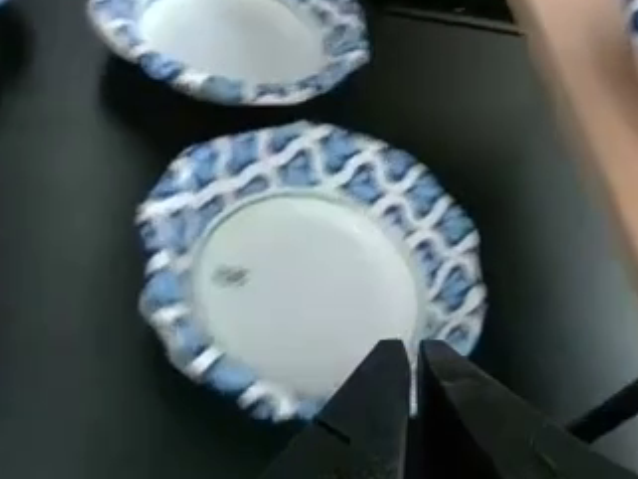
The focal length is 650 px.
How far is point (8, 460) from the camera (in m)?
0.272
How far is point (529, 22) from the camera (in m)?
0.319
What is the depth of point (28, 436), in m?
0.279
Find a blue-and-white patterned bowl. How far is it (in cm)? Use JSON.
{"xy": [221, 8], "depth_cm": 46.8}
